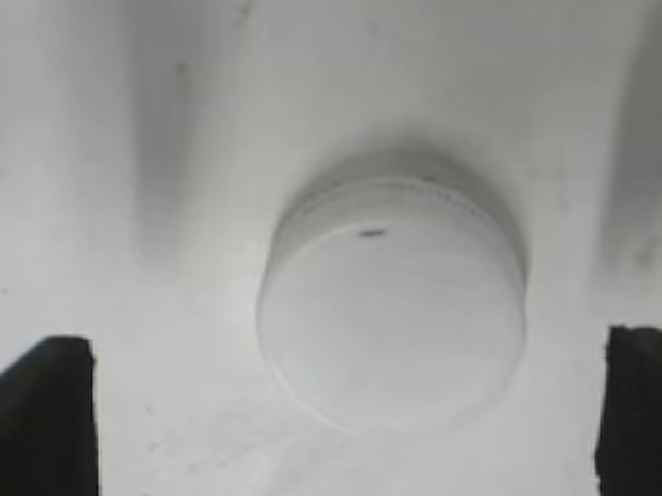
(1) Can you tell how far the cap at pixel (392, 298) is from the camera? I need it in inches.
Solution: roughly 5in
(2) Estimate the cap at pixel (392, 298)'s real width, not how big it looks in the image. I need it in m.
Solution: roughly 0.04m
